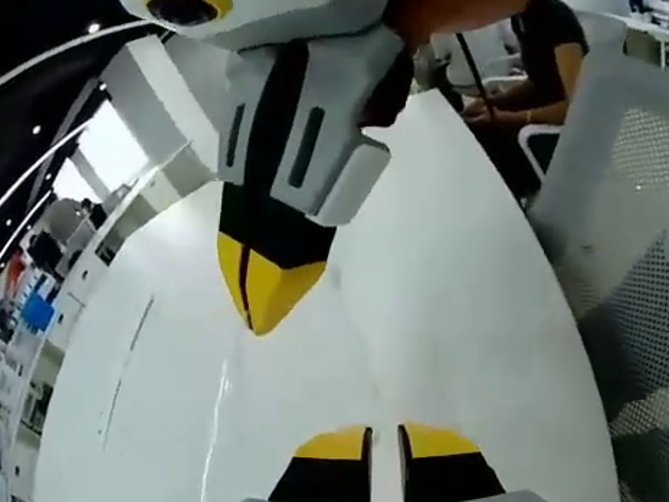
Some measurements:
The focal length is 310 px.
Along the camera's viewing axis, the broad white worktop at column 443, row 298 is 227 millimetres out.
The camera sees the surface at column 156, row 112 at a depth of 3379 millimetres.
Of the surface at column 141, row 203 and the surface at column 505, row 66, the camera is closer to the surface at column 505, row 66.
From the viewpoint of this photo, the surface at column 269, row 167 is 123 millimetres away.
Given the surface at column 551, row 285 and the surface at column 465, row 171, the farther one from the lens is the surface at column 465, row 171.
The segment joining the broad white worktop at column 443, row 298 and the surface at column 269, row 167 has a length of 170 millimetres.
